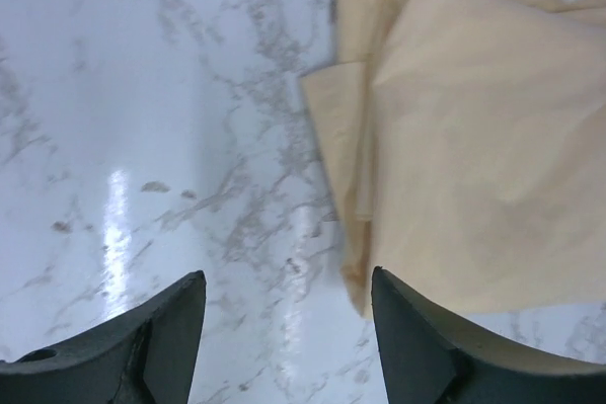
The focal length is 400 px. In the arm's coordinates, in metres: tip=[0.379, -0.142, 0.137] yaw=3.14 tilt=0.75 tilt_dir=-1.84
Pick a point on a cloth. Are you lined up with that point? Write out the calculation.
Cloth: pixel (460, 113)
Going straight down, the gripper lands at: (245, 230)
Error right in the picture ≈ 0.144 m
Error up in the picture ≈ 0.077 m
Picture right, in the arm's axes = (cos(yaw), sin(yaw)) = (cos(3.14), sin(3.14)) = (-1.000, 0.002)
Picture up, in the arm's axes = (-sin(yaw), cos(yaw)) = (-0.002, -1.000)
Move = error right × picture right + error up × picture up = 0.144 × (-1.000, 0.002) + 0.077 × (-0.002, -1.000) = (-0.144, -0.077) m
New position = tip + move = (0.379, -0.142) + (-0.144, -0.077) = (0.235, -0.219) m
Length of the move = √((-0.144)² + (-0.077)²) = 0.163 m
Lined up (within 0.02 m)? 0.163 ≥ 0.02, so no
